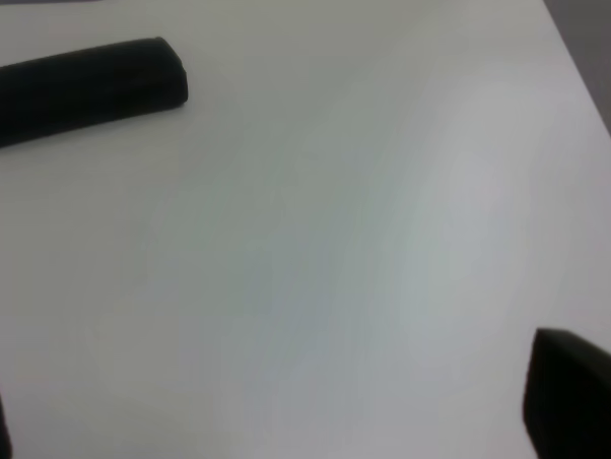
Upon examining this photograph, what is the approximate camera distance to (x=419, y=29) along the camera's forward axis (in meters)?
0.558

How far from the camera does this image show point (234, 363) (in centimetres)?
37.4

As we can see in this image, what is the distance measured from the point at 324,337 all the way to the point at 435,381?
0.072 m

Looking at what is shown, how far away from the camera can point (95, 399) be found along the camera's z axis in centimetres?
36.1

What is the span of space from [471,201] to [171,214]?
21.3 cm

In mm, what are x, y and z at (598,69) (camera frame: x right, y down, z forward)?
(482, -263, 1037)

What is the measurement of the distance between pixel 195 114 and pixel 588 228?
30.3 centimetres

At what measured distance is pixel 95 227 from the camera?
431 millimetres

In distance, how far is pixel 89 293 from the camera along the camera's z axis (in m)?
0.401

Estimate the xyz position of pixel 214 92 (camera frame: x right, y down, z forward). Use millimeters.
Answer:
(-73, -110, 509)

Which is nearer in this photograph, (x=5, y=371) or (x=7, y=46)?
(x=5, y=371)

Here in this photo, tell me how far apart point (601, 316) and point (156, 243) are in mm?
293

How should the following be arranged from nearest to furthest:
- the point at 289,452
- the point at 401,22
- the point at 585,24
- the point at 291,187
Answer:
the point at 289,452 < the point at 291,187 < the point at 401,22 < the point at 585,24

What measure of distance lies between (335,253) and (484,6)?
0.306 meters

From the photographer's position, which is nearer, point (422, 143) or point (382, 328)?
point (382, 328)

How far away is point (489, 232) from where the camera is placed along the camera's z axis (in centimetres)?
43.1

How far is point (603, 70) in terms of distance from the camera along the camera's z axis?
103.2 cm

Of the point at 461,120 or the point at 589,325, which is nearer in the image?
the point at 589,325

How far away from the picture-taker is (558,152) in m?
0.474

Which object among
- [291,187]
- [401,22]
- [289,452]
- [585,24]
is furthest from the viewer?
[585,24]

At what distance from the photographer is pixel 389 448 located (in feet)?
1.132

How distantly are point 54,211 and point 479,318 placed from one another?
11.66 inches

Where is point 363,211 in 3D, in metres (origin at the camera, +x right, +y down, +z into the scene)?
(0.041, -0.013, 0.441)
